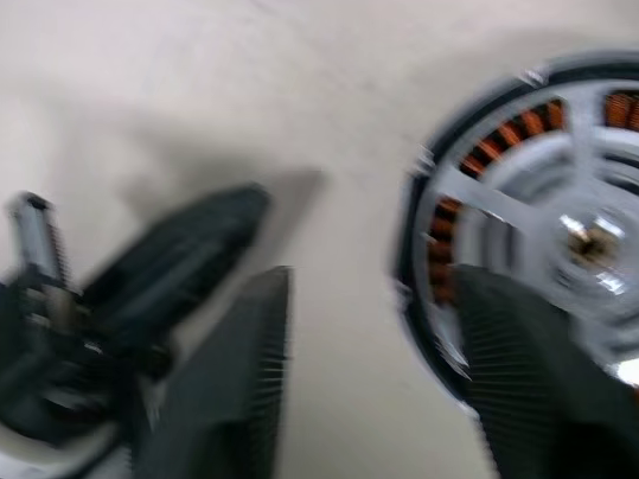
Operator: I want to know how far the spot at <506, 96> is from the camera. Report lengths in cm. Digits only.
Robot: 11.7
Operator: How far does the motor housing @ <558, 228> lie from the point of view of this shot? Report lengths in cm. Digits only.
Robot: 11.8
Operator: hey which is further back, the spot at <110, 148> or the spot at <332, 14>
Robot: spot at <110, 148>
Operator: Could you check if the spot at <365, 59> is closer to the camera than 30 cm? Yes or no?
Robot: yes
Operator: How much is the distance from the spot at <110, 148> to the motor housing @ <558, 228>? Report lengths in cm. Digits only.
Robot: 19.2
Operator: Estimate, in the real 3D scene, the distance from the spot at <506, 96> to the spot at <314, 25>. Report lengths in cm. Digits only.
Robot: 8.8
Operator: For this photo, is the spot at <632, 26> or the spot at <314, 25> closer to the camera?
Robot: spot at <632, 26>
